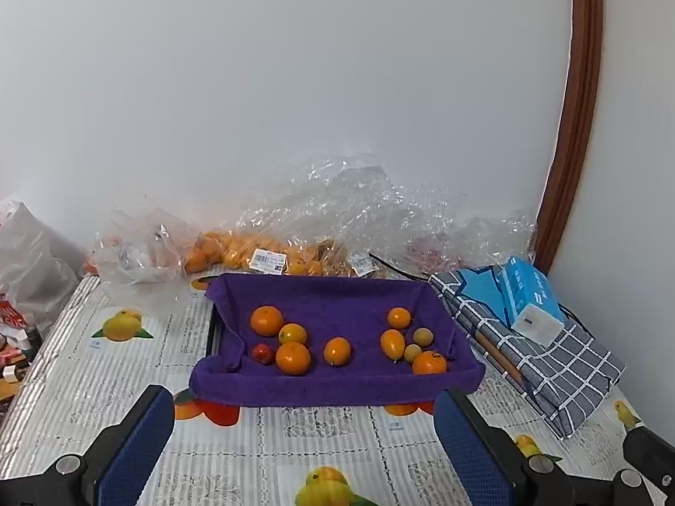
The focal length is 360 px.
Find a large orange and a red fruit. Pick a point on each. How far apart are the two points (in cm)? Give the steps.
Large orange: at (266, 320), depth: about 45.5 cm
Red fruit: at (224, 415), depth: about 36.0 cm
Offset in the image plane: about 10.2 cm
Depth offset = 45.5 - 36.0 = 9.5 cm
Straight-line distance = sqrt(offset in the image plane^2 + depth offset^2) = sqrt(10.2^2 + 9.5^2) = 13.9 cm
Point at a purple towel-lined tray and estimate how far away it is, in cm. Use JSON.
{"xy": [331, 306], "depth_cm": 53.7}
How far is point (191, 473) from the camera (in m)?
0.30
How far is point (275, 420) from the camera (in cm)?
36.5
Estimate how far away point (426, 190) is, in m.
0.66
